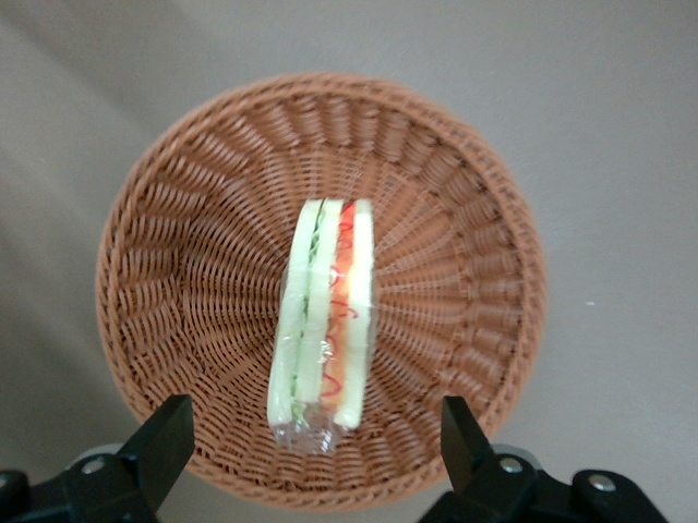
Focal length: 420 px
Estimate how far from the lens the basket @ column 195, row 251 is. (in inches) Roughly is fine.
12

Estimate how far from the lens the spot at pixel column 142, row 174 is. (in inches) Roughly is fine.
11

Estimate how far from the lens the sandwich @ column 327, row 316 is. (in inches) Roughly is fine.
9

